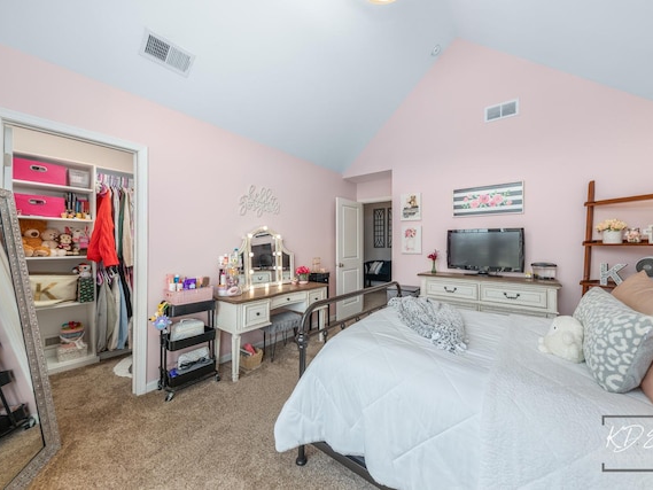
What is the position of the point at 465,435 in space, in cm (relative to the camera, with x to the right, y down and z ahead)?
(50, 69, 98)

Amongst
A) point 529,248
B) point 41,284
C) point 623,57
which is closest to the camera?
point 623,57

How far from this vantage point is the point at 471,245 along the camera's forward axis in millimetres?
3312

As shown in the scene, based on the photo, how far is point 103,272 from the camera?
305 cm

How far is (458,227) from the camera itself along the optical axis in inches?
139

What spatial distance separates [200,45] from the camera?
2160mm

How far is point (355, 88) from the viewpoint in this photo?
318 centimetres

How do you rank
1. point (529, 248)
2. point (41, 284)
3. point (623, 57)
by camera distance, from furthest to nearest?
point (529, 248), point (41, 284), point (623, 57)

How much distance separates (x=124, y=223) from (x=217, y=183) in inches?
45.7

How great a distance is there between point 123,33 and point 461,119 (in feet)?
11.5

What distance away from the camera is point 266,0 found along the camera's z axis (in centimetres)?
207

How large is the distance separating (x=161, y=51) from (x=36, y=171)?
1.74 metres

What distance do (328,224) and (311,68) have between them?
2128 mm

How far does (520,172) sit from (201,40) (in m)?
3.43

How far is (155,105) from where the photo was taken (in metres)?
2.43

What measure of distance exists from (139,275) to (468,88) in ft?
13.6

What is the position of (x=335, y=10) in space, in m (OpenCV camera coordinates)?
(0.08, -2.00, 2.34)

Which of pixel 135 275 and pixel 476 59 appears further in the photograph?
pixel 476 59

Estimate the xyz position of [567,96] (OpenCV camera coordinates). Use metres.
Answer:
(2.55, -1.56, 2.83)

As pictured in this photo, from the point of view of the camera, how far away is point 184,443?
1.76 meters

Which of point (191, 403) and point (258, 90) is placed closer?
point (191, 403)

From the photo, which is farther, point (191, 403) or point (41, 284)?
point (41, 284)

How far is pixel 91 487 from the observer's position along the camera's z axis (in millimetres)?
1461
